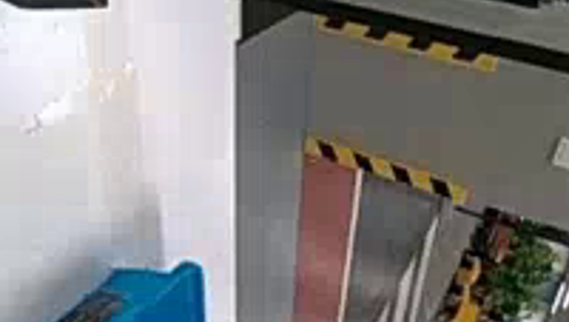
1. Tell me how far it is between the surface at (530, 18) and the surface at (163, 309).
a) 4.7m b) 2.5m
b
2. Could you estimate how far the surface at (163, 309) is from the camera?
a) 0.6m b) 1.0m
a
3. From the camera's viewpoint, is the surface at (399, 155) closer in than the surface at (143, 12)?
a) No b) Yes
a
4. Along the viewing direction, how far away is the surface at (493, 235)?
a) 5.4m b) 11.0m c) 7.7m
b
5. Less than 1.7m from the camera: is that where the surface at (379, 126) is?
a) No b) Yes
a
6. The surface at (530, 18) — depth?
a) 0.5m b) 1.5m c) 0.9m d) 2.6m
d
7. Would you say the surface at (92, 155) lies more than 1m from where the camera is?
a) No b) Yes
a
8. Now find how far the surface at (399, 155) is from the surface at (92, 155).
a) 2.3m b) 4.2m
a
